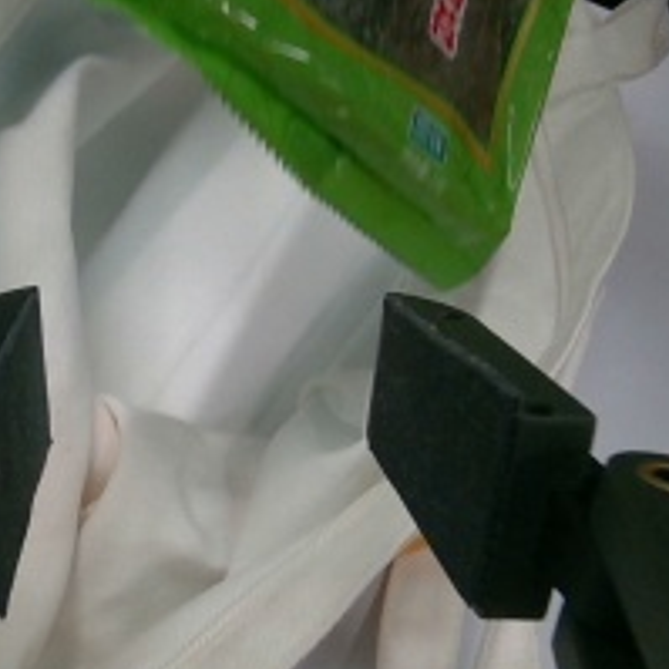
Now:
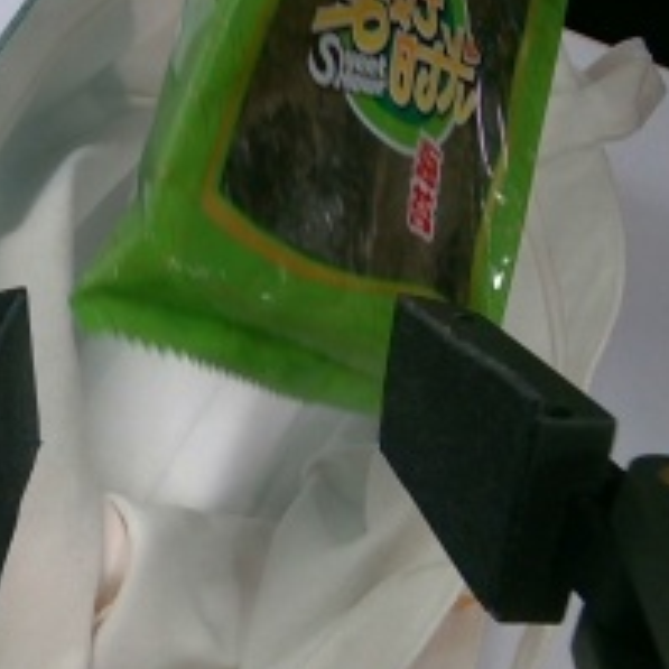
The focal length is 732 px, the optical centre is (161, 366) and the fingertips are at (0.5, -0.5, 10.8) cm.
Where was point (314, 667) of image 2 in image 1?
[300, 561]
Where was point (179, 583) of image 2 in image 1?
[170, 485]
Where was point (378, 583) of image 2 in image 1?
[369, 488]
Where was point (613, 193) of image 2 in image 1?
[624, 126]
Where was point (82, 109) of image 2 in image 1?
[90, 29]
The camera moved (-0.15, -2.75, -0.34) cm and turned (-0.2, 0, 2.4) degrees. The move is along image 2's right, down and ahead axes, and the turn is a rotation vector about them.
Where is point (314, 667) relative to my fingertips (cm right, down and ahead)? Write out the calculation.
In image 1: (300, 561)
Lens distortion: small
With the camera's turn undone = (300, 561) rotated by (0.2, 0, -2.4) degrees = (308, 552)
Shift in y = 552 − 667 = -115 px
Pixels from centre = 552 − 366 = 186 px
Depth = (focal length × move down − pixels from centre × move ahead) ÷ shift = (732 × (-2.75) − 186 × (-0.34)) ÷ (-115) = (-2013 − (-63.24)) ÷ (-115) = -1949.76 ÷ (-115) = 17.0 cm
Right of the camera = (x − centre x) × depth ÷ focal length = (314 − 161) × 17.0 ÷ 732 = 3.6 cm
Down from the camera = (y − centre y) × depth ÷ focal length = (667 − 366) × 17.0 ÷ 732 = 7.0 cm
From the fingertips = (right, down, depth) − fingertips = (3.6, 7.0, 17.0) − (0.5, -0.5, 10.8) = (3.1, 7.5, 6.2) cm
Between the fingers? no
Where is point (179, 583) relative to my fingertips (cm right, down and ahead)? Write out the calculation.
In image 1: (170, 485)
Lens distortion: small
With the camera's turn undone = (170, 485) rotated by (0.2, 0, -2.4) degrees = (175, 482)
Shift in y = 482 − 583 = -101 px
Pixels from centre = 482 − 366 = 116 px
Depth = (focal length × move down − pixels from centre × move ahead) ÷ shift = (732 × (-2.75) − 116 × (-0.34)) ÷ (-101) = (-2013 − (-39.44)) ÷ (-101) = -1973.56 ÷ (-101) = 19.5 cm
Right of the camera = (x − centre x) × depth ÷ focal length = (179 − 161) × 19.5 ÷ 732 = 0.5 cm
Down from the camera = (y − centre y) × depth ÷ focal length = (583 − 366) × 19.5 ÷ 732 = 5.8 cm
From the fingertips = (right, down, depth) − fingertips = (0.5, 5.8, 19.5) − (0.5, -0.5, 10.8) = (0.0, 6.3, 8.7) cm
Between the fingers? no
